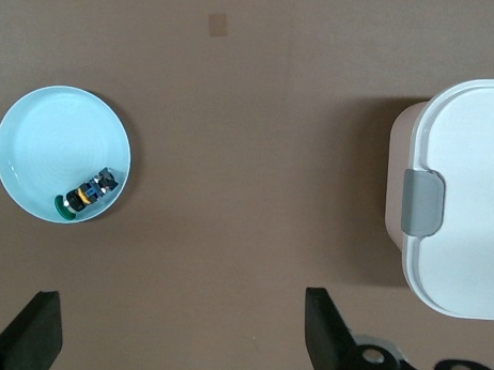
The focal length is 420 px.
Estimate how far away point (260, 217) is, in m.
0.557
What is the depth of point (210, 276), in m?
0.570
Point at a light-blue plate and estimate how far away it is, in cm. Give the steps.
Location: (60, 135)
Endpoints: (62, 86), (62, 222)
Size in pixels = 222 - 86 = 136 px
Real size ≈ 18.3 cm
Distance from the camera = focal length * real size / size in pixels = 420 * 18.3 / 136 = 56.5 cm
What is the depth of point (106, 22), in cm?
54.1
